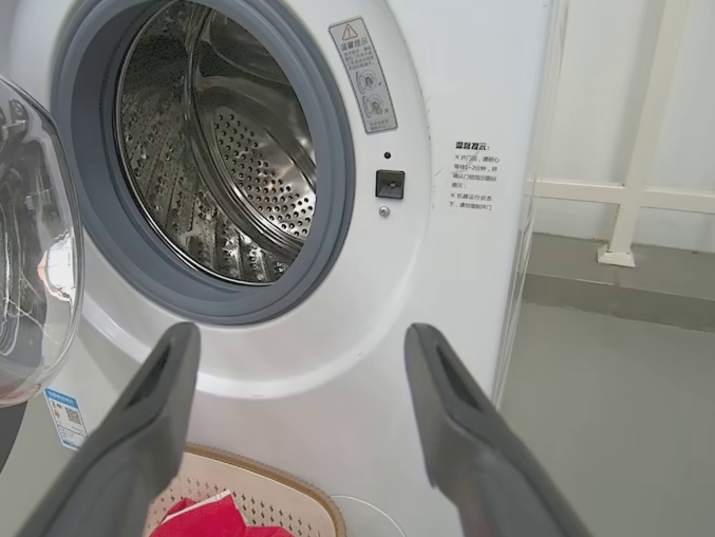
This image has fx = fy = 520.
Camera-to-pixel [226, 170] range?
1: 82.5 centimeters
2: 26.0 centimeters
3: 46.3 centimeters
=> 1: 82.5 centimeters
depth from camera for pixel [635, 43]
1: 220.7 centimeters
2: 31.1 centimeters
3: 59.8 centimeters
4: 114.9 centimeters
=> 4: 114.9 centimeters
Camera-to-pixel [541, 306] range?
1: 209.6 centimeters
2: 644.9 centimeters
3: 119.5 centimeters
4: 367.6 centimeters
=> 3: 119.5 centimeters
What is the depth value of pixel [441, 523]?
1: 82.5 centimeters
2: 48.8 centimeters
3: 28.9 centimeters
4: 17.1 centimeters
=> 2: 48.8 centimeters
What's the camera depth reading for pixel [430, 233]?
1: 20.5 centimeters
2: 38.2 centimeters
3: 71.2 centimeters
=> 2: 38.2 centimeters
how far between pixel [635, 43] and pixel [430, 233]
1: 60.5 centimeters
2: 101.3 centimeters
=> 2: 101.3 centimeters
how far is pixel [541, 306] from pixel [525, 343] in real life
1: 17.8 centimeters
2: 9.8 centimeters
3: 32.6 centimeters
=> 1: 17.8 centimeters
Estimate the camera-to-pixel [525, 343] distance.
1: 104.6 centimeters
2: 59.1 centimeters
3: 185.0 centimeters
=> 1: 104.6 centimeters
